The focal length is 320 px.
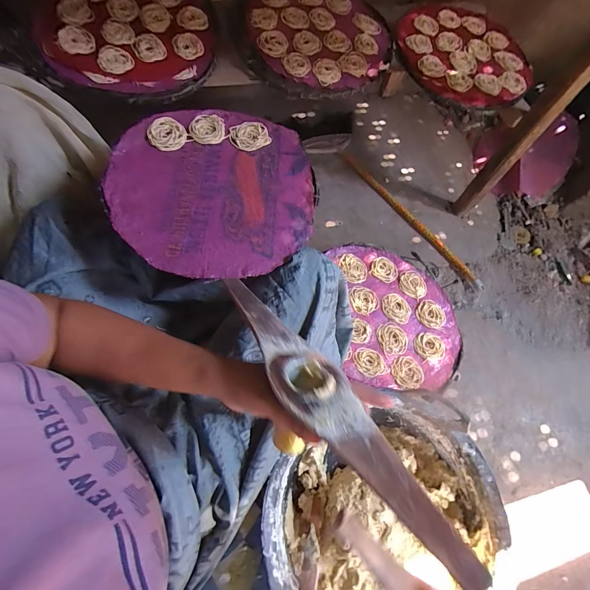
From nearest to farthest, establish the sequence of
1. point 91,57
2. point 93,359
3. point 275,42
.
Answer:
1. point 93,359
2. point 91,57
3. point 275,42

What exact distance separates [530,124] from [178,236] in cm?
87.6

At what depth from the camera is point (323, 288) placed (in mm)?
459

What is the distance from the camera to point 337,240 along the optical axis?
3.286 feet

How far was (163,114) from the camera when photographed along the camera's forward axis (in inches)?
21.90

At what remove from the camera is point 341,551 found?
0.55m

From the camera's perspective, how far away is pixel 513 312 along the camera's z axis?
3.137 feet

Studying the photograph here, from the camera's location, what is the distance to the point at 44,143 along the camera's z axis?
606 mm

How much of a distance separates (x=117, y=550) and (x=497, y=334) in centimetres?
98.6

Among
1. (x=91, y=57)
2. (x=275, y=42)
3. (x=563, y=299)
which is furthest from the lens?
(x=563, y=299)

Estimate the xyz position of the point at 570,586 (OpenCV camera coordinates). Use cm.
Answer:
(57.4, 60.6, 65.8)

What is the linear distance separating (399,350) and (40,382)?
0.64m

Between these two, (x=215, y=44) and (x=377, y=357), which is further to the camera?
(x=215, y=44)

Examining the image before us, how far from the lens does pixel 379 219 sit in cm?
102.8

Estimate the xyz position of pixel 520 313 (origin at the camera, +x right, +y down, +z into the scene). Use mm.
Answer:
(685, 56, 958)

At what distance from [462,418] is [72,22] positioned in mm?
1108

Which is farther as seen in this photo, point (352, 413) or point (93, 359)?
point (93, 359)

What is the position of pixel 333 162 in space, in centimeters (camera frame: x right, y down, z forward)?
(13.8, -47.9, 114.0)

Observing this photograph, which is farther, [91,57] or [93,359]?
[91,57]

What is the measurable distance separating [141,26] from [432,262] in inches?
37.67

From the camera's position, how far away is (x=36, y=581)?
181 millimetres

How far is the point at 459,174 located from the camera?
3.924 feet

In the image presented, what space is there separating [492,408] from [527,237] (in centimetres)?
63.3
